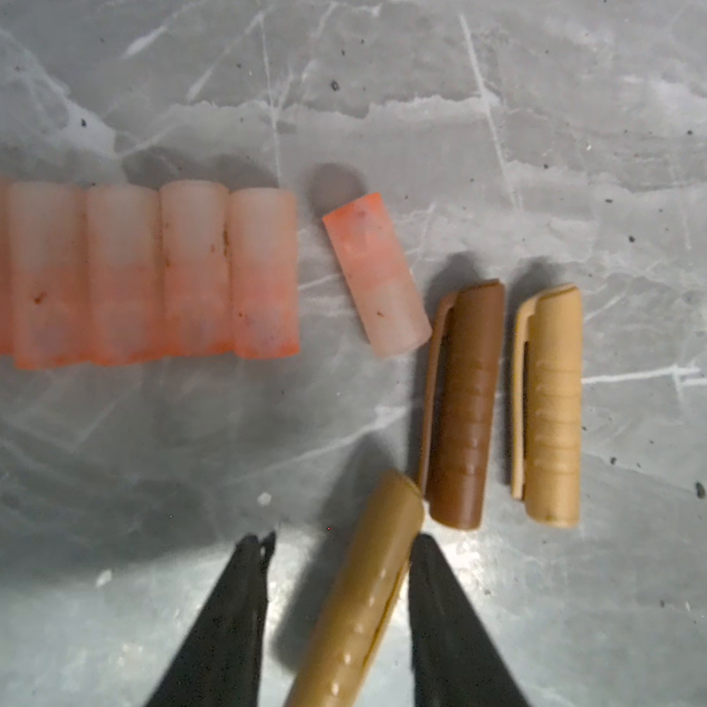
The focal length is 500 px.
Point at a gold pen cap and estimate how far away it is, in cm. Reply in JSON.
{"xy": [361, 593], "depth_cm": 12.2}
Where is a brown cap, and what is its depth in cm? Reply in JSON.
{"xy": [464, 403], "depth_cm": 12.6}
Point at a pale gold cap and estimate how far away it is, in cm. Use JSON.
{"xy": [553, 407], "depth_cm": 13.0}
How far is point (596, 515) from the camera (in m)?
0.14
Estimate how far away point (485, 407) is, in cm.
12.6
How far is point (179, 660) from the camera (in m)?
0.07
